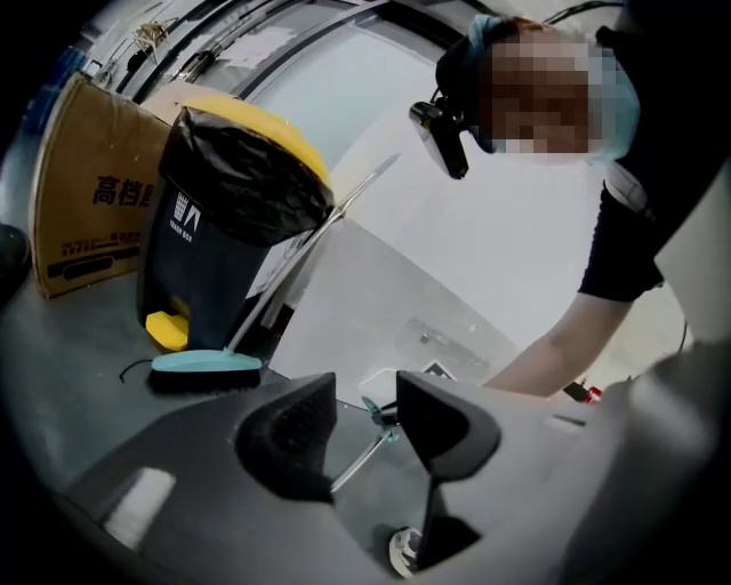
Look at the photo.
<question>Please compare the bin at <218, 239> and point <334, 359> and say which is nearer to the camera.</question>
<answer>The bin at <218, 239></answer>
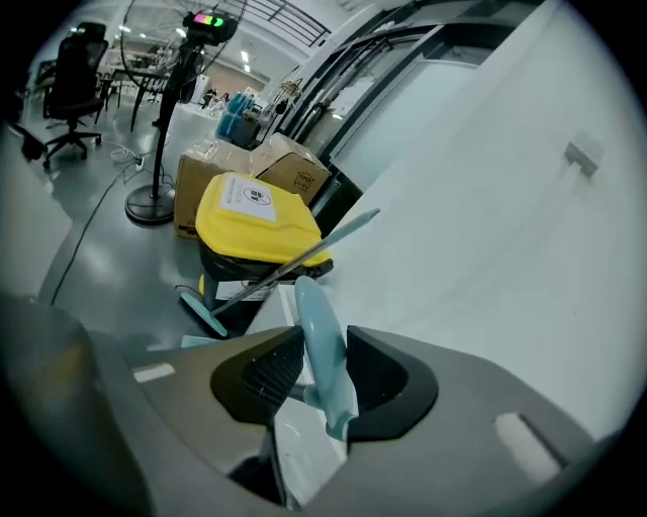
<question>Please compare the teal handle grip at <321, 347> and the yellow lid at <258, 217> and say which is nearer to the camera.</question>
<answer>The teal handle grip</answer>
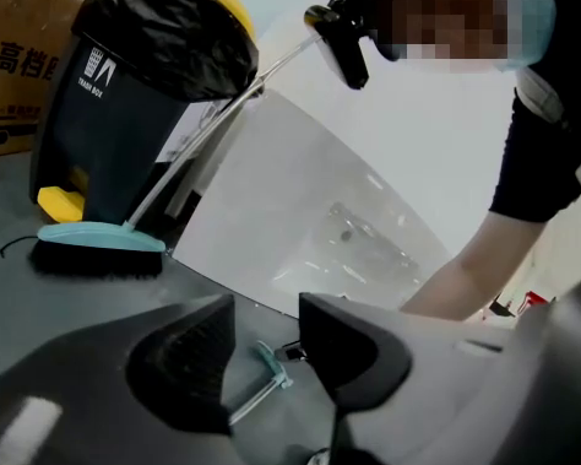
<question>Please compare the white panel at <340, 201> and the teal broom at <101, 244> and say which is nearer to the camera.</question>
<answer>The teal broom</answer>
